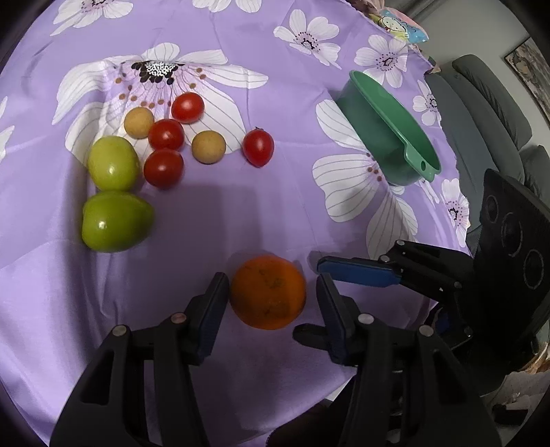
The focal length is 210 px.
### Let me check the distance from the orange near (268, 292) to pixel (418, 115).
87.1 cm

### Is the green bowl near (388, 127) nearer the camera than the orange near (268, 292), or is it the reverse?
the orange

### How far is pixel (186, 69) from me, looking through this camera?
14.8 cm

